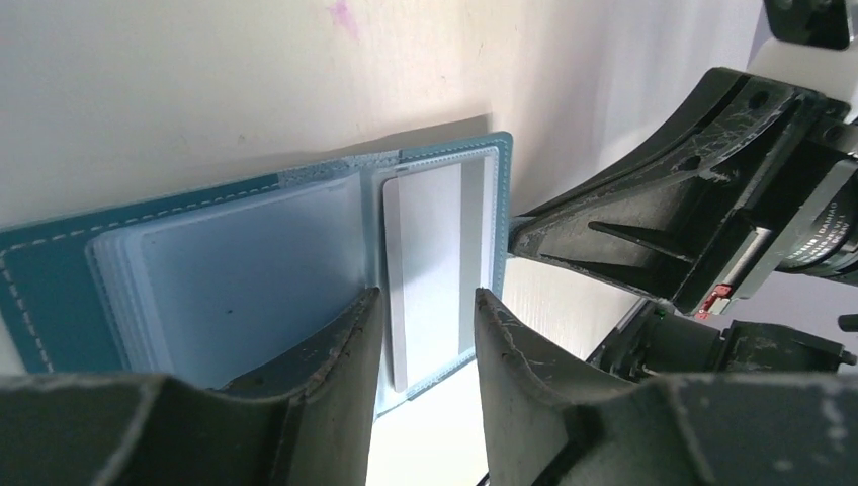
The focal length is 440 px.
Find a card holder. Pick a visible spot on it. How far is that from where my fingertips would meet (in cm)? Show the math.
Where the fingertips would meet: pixel (426, 296), depth ≈ 14.9 cm
Card holder: pixel (183, 284), depth ≈ 10.3 cm
Ahead = object depth − fingertip depth = 10.3 − 14.9 = -4.6 cm
Right of the fingertips ≈ -5.7 cm
Down from the fingertips ≈ -0.8 cm
Total distance = √(ahead² + right² + down²) = √((-4.6)² + (-5.7)² + (-0.8)²) = 7.4 cm
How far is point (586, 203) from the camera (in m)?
0.193
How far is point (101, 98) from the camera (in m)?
0.086
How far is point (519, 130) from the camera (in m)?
0.198
